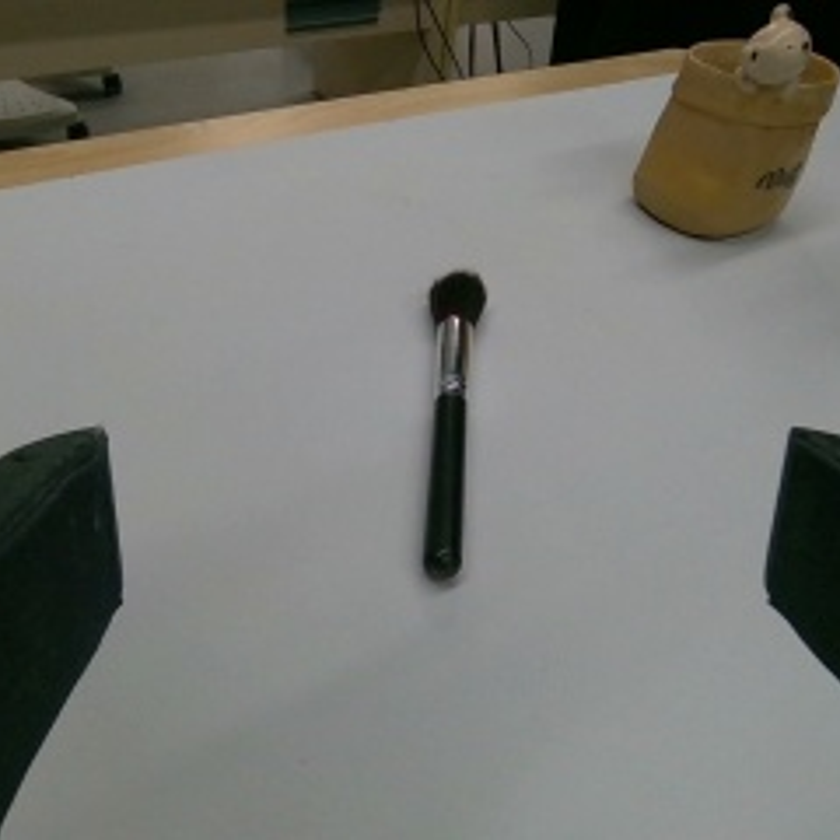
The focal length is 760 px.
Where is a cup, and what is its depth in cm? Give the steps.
Location: (722, 166)
Edges: (666, 108), (802, 166)
Span in pixels = √((802 − 666)² + (166 − 108)²) = 148 px
Actual span ≈ 7.2 cm
Depth = focal length × actual span ÷ span in pixels = 760 × 7.2 ÷ 148 = 37.0 cm
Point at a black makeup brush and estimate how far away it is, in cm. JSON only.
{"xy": [460, 295], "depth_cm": 31.1}
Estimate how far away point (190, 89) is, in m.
2.103
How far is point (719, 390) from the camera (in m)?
0.299
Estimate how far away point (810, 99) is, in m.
0.349
